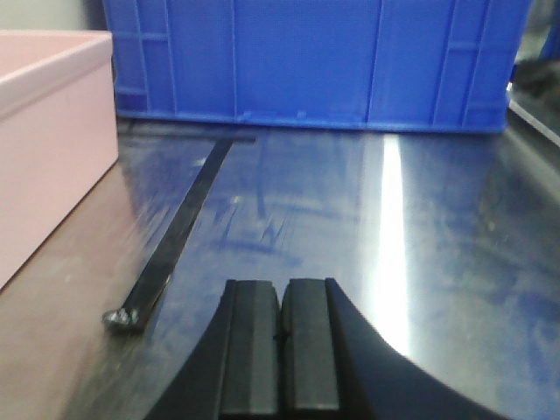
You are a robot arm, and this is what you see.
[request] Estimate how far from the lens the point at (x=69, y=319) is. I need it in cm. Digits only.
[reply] 22
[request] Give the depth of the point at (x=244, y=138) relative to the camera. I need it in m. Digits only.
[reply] 0.44
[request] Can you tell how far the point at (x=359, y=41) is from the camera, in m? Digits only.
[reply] 0.42
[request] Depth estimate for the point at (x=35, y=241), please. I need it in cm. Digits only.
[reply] 27
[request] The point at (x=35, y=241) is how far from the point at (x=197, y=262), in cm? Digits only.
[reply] 10
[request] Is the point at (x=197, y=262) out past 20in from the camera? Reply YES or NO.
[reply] NO
